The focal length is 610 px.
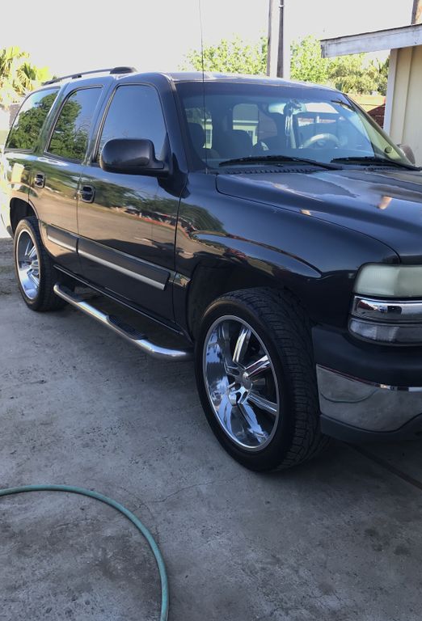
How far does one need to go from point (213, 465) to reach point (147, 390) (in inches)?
38.1

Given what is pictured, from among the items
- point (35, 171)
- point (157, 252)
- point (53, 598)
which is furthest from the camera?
point (35, 171)

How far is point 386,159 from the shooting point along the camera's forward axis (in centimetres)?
381

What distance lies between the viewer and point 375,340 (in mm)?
2273

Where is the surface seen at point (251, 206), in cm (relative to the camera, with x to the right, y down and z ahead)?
(18, -48, 278)

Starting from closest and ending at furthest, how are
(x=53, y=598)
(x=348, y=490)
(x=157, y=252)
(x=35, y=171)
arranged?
(x=53, y=598) → (x=348, y=490) → (x=157, y=252) → (x=35, y=171)

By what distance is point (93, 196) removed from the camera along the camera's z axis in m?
4.00

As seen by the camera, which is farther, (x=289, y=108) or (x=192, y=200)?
(x=289, y=108)

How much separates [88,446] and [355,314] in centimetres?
166

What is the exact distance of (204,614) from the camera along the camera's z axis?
2165 mm

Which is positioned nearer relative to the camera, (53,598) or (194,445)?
(53,598)

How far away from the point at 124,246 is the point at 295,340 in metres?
1.50

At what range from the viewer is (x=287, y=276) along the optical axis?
8.33 feet

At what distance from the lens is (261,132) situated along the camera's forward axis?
357cm

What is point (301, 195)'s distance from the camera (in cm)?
272

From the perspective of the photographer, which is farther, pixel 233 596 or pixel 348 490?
pixel 348 490

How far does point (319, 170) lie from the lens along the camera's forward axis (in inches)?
131

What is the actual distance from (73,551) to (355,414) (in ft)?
4.08

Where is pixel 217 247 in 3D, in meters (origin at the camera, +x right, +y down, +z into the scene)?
(0.03, -0.31, 2.92)

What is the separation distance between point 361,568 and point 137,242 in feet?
6.86

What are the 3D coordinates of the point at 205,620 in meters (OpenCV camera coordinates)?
(-0.02, 1.08, 2.14)

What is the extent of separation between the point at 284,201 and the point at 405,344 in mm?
838

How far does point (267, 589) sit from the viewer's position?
7.44 feet
